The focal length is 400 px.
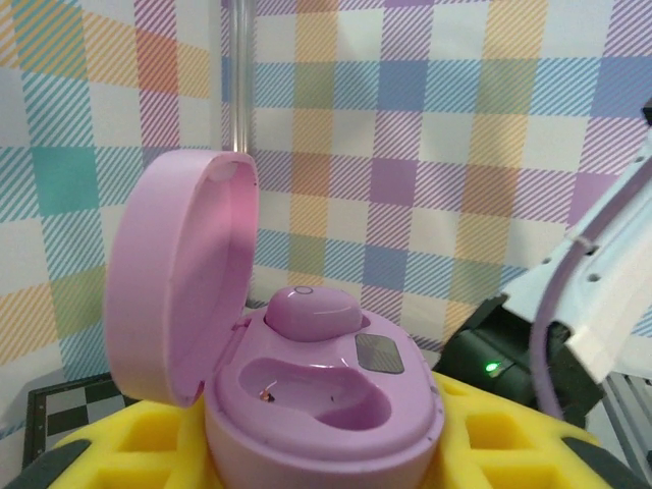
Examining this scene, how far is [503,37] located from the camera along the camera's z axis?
657mm

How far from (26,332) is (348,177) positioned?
23.14 inches

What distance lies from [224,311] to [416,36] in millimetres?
759

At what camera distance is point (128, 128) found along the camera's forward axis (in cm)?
61.9

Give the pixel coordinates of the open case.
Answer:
(306, 413)

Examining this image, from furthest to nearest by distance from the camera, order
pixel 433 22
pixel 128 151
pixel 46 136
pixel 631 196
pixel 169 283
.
1. pixel 433 22
2. pixel 128 151
3. pixel 46 136
4. pixel 631 196
5. pixel 169 283

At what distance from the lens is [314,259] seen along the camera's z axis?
883 mm

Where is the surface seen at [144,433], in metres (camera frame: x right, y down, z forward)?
(-0.029, 0.031, 0.066)

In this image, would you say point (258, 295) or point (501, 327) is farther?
point (258, 295)

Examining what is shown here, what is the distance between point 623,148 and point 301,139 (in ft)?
1.85

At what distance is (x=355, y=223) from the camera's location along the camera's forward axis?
829mm

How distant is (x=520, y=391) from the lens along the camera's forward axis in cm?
21.5

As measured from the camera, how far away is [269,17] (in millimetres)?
799

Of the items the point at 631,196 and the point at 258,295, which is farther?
the point at 258,295

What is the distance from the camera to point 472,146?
0.71 meters

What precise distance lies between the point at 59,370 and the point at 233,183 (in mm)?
627

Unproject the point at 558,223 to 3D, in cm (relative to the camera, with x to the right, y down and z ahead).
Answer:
(41.2, -3.8, 68.5)

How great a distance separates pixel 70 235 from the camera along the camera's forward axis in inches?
21.79

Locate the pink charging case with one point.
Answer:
(326, 418)
